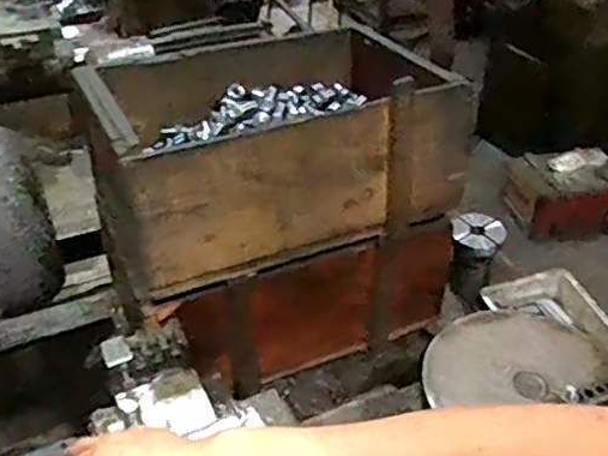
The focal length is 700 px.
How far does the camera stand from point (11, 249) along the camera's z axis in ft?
2.17

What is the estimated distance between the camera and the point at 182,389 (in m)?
0.59

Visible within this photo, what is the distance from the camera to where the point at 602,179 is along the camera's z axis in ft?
7.39

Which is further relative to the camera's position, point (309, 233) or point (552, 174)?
point (552, 174)

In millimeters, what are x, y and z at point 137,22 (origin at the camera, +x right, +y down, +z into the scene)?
(-309, -382, 1299)

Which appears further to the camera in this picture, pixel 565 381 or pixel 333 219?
pixel 333 219

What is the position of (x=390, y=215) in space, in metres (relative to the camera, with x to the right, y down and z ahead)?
(0.091, -0.013, 0.729)

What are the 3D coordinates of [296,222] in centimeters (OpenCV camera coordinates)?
(-0.7, -0.5, 68.3)

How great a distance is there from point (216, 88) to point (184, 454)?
0.53 meters

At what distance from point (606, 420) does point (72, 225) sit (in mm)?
944

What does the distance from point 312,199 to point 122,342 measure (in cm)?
21.7

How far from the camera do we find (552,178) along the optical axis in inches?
88.63

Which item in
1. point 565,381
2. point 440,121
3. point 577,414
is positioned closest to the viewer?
point 577,414

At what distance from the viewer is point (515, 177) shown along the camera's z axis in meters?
2.26

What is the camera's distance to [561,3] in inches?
88.85

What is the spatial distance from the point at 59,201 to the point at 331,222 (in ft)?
1.97

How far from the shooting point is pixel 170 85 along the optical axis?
0.80m

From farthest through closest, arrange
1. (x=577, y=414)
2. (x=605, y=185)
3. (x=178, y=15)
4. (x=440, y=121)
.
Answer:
1. (x=605, y=185)
2. (x=178, y=15)
3. (x=440, y=121)
4. (x=577, y=414)

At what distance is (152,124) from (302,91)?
184mm

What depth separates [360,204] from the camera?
70.7 cm

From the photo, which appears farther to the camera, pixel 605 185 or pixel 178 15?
pixel 605 185

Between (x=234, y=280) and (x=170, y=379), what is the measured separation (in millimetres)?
135

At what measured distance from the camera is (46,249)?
0.69 metres
